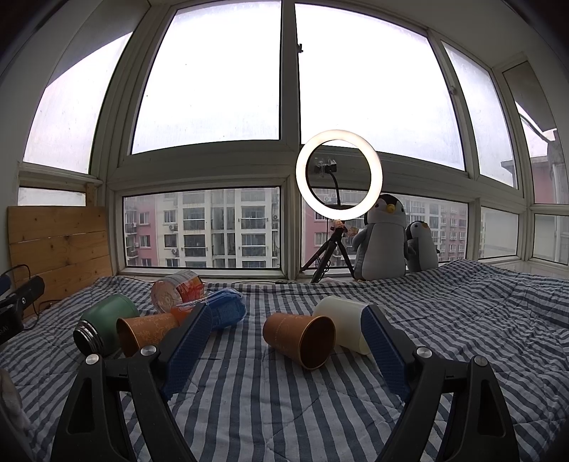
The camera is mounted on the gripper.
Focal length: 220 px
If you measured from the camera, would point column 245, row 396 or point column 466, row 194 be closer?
Point column 245, row 396.
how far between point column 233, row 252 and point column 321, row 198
Around 13.8 in.
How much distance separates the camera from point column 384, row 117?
Around 27.9 in.
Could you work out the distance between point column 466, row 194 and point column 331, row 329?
Around 37.3 in.
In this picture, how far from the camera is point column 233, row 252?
Around 29.5 in.
